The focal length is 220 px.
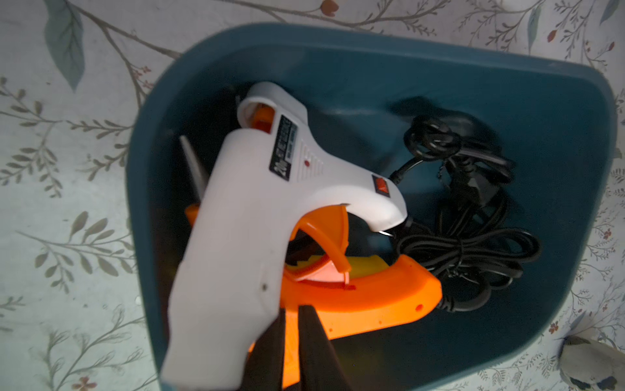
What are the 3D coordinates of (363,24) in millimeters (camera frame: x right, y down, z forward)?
(40, -95, 132)

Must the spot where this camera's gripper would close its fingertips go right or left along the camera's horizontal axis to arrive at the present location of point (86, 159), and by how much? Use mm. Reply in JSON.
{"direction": "left", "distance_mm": 110}

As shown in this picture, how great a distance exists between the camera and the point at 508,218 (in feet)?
0.538

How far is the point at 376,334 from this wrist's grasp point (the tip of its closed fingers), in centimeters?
9.8

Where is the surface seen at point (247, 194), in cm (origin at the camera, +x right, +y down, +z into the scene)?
(-1.7, 0.0, 7.4)

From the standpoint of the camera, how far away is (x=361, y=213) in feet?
0.387

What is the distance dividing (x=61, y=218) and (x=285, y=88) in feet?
0.444

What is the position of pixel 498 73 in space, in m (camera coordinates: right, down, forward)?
(0.091, -0.051, 0.099)

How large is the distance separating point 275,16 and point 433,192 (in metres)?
0.154

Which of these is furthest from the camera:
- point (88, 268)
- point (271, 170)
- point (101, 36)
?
point (88, 268)

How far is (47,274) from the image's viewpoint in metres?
0.122

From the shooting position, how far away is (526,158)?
0.483 feet

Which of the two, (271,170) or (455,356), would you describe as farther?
(455,356)

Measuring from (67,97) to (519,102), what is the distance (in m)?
0.239

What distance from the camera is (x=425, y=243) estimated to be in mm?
153

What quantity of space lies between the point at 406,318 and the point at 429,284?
0.068ft

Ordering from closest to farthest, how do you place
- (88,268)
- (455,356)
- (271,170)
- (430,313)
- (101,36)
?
(271,170) < (101,36) < (88,268) < (455,356) < (430,313)

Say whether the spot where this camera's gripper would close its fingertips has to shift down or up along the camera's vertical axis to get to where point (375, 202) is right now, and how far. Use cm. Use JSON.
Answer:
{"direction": "up", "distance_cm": 4.6}

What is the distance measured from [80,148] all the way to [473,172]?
0.234 metres

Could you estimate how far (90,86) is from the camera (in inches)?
4.26

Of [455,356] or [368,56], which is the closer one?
[368,56]

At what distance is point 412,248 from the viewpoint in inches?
6.00

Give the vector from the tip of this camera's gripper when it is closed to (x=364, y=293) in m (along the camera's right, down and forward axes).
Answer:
(0.034, -0.003, 0.016)

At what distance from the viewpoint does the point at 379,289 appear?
0.114 m

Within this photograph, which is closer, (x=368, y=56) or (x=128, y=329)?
(x=368, y=56)

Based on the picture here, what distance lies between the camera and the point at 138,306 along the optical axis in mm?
138

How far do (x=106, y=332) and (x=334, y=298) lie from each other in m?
0.145
